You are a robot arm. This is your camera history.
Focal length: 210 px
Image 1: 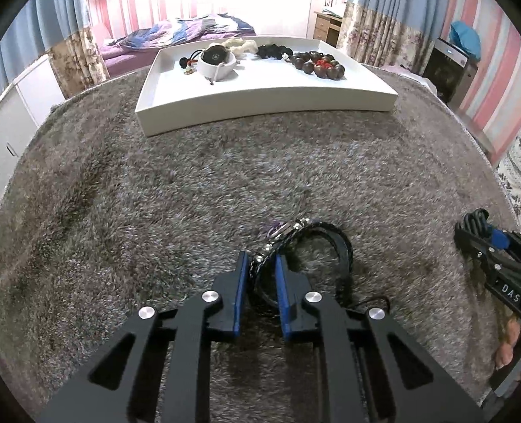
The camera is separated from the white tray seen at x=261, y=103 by one hundred ninety millimetres.
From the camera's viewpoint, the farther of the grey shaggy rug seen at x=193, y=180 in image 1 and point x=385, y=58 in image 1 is point x=385, y=58 in image 1.
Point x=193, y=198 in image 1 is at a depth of one hundred forty-eight millimetres.
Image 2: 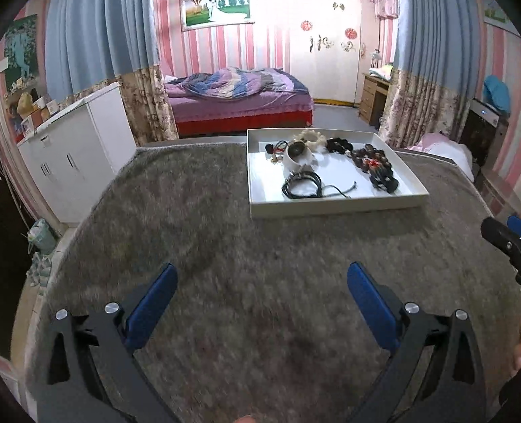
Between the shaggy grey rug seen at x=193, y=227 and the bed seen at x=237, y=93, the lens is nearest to the shaggy grey rug.
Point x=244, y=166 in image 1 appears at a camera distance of one hundred sixty-seven millimetres.
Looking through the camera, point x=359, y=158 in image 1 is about one hundred eighty-two millimetres away.
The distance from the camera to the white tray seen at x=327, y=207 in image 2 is two hundred ninety-six millimetres.
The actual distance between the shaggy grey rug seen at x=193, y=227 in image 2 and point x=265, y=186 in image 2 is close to one hundred thirty-eight millimetres.
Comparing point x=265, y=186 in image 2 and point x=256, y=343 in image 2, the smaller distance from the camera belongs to point x=256, y=343 in image 2.
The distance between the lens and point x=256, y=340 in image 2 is one hundred eighty-five millimetres.
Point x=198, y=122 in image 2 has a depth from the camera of two thousand sixty-four millimetres.
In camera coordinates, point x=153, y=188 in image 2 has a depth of three hundred fifty-nine millimetres.
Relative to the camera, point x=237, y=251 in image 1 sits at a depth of one hundred thirty-one millimetres.
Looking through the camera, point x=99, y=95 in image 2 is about six hundred ninety-seven millimetres away.
